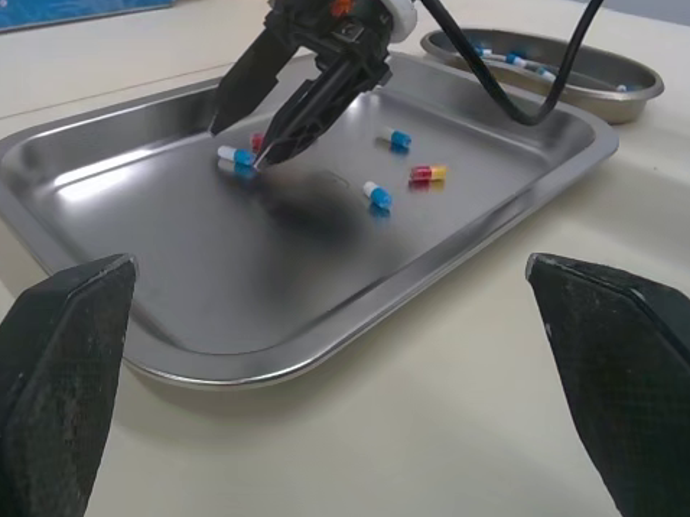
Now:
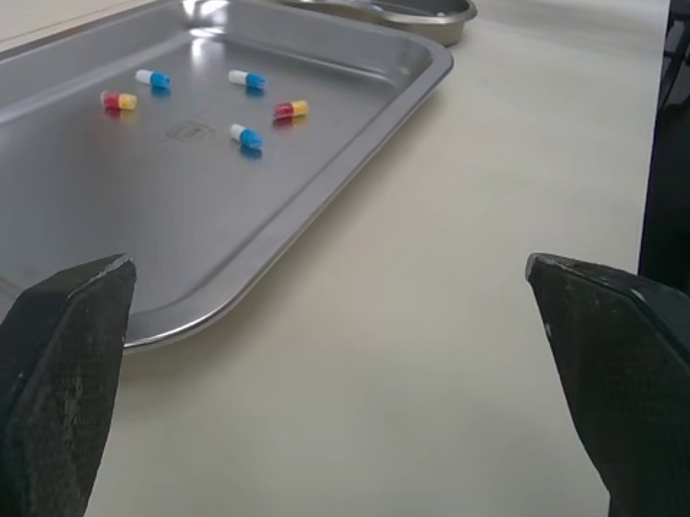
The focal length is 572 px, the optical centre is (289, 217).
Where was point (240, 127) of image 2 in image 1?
[373, 185]
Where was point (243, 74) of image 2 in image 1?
[390, 130]
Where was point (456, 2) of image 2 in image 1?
[641, 76]
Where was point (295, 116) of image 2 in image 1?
[432, 180]
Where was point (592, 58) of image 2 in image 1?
out of view
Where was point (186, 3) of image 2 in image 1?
hidden
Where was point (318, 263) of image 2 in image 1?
[418, 338]
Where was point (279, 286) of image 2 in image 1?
[372, 354]
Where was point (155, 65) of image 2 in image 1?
hidden
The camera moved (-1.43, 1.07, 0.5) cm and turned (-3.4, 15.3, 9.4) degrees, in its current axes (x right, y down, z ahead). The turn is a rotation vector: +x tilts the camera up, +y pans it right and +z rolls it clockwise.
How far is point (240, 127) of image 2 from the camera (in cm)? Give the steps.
Same point in image 1: (373, 185)
Lens distortion: small
Without the rotation = (373, 185) rotated by (3.4, -15.3, -9.4) degrees = (211, 150)
Disparity in x = 211 - 240 = -29 px
Pixels from centre = 211 - 289 = -78 px
Depth = (focal length * move right - pixels from centre * move ahead) / disparity = (572 * (-1.43) - (-78) * 0.5) / (-29) = (-817.96 - (-39)) / (-29) = -778.96 / (-29) = 26.9 cm
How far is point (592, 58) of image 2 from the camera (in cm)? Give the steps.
Same point in image 1: out of view, so can't triangulate
Depth by eye ≈ 41.1 cm
